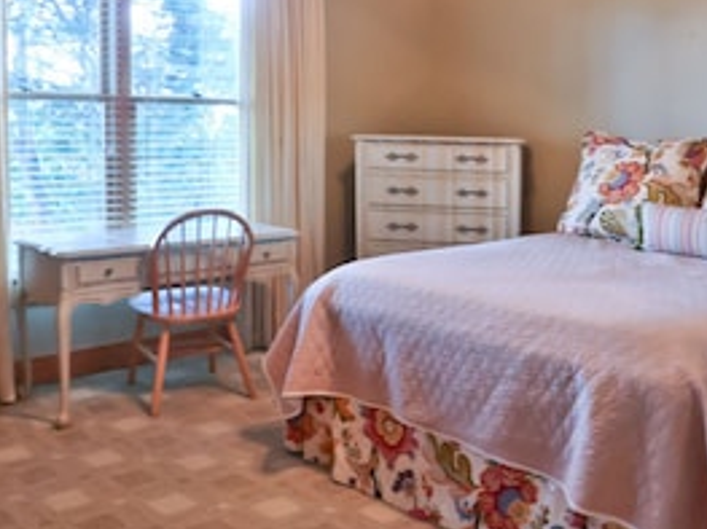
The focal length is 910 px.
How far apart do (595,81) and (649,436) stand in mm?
2887

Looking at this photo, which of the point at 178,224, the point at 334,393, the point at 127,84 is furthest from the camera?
the point at 127,84

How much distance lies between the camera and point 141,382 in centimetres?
431

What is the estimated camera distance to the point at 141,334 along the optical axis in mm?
4268

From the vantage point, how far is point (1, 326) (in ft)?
13.1

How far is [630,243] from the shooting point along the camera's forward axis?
3.72m

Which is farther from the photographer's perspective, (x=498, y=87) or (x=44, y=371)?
(x=498, y=87)

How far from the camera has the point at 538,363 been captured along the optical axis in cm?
244

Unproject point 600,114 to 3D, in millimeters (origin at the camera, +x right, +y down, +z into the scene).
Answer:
(1281, -772, 4634)

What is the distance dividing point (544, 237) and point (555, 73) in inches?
52.0

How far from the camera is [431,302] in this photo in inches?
112

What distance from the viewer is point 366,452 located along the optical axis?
301 centimetres

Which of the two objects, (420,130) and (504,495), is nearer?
(504,495)

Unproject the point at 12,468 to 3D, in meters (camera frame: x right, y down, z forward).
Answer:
(-1.20, 0.73, 3.26)

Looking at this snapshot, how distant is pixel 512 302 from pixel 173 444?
152cm

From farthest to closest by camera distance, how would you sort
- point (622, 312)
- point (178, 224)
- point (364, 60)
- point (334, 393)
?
point (364, 60) → point (178, 224) → point (334, 393) → point (622, 312)

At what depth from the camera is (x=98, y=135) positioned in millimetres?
4380

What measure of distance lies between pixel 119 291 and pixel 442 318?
165cm

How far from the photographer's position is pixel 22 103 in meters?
4.15

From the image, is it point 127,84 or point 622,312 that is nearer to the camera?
point 622,312

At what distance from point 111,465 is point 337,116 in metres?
2.59

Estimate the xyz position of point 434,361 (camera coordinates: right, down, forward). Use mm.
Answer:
(250, 298, 2745)

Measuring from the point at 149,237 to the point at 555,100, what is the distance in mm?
2277
